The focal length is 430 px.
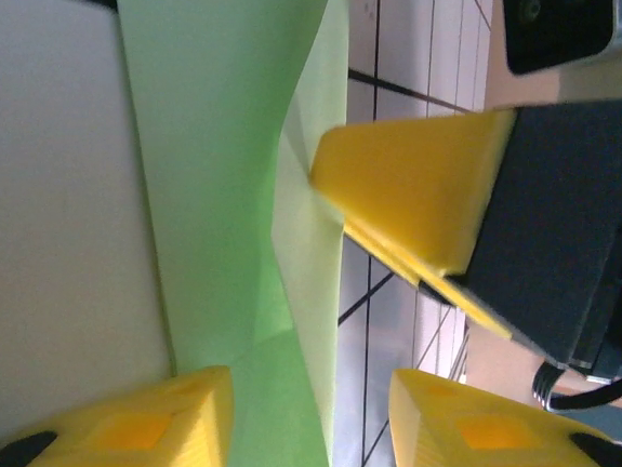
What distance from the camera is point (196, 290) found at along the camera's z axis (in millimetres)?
101

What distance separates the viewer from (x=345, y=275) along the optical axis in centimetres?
18.3

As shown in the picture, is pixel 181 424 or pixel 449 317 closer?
pixel 181 424

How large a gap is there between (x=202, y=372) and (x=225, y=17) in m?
0.080

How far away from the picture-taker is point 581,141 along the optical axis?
0.271ft

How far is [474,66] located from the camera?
0.429 meters

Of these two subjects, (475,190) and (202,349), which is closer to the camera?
(475,190)

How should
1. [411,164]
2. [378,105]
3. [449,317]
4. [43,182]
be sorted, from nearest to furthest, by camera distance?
[43,182]
[411,164]
[378,105]
[449,317]

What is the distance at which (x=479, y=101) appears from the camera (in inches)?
19.15

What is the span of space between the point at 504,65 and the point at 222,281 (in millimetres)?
554

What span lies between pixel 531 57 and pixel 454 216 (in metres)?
0.100

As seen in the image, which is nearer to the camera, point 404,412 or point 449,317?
point 404,412

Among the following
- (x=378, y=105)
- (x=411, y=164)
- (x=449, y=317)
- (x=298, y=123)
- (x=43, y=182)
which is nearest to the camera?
(x=43, y=182)

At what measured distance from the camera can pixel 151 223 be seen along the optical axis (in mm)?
87

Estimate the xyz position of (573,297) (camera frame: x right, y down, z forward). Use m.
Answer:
(0.054, 0.013, 0.089)

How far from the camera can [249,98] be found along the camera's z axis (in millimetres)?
111

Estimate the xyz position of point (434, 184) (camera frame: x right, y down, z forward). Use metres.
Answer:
(0.024, -0.010, 0.084)

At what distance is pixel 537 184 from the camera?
8.3 centimetres

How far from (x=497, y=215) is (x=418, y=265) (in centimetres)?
1.9

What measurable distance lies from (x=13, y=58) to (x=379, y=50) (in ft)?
0.518

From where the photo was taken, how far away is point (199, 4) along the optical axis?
91 mm

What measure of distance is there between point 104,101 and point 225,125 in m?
0.034

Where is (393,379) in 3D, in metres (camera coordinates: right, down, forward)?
(0.017, 0.031, 0.091)
